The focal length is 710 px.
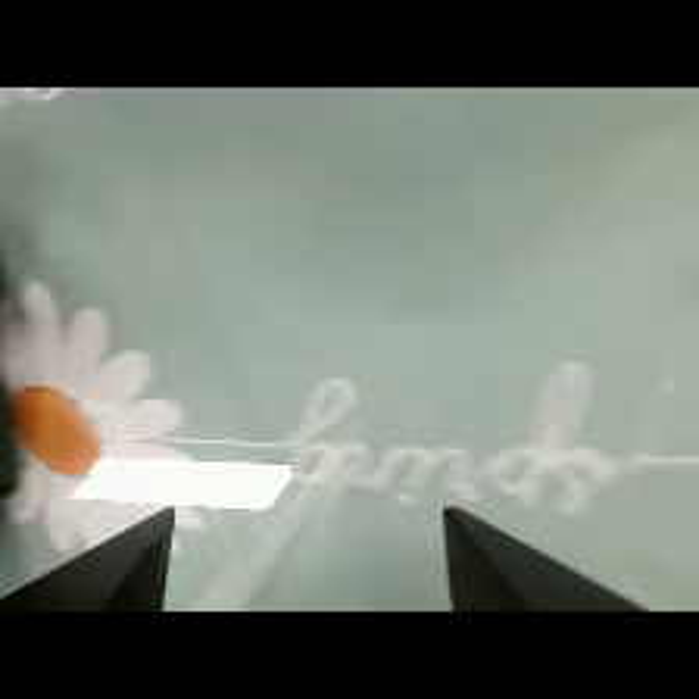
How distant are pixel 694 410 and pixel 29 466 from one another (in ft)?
0.856

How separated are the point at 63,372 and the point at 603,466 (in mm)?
199

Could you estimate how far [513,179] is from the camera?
0.613 feet

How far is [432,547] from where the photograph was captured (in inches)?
9.78

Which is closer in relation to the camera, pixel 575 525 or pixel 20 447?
pixel 575 525

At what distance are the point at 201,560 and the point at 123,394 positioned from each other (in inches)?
3.11

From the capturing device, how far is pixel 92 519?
0.319 meters

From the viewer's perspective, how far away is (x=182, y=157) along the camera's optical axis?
0.728ft

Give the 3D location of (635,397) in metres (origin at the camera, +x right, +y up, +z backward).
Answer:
(0.091, -0.003, -0.197)

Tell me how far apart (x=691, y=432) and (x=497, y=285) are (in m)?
0.065

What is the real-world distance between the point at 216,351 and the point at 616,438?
0.130 meters

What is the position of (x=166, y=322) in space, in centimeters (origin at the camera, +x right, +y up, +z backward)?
(-4.8, 2.3, -25.2)

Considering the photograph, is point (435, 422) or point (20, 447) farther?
point (20, 447)

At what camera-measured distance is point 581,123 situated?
0.576 feet

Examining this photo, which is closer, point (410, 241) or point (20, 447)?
point (410, 241)

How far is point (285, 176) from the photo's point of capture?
0.211 meters

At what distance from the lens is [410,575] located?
0.847 feet

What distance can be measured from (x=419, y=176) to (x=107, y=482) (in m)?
0.184

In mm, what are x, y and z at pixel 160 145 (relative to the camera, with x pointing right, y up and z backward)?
(-44, 76, -223)

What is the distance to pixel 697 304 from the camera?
181 millimetres

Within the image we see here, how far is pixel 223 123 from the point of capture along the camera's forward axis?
212 mm
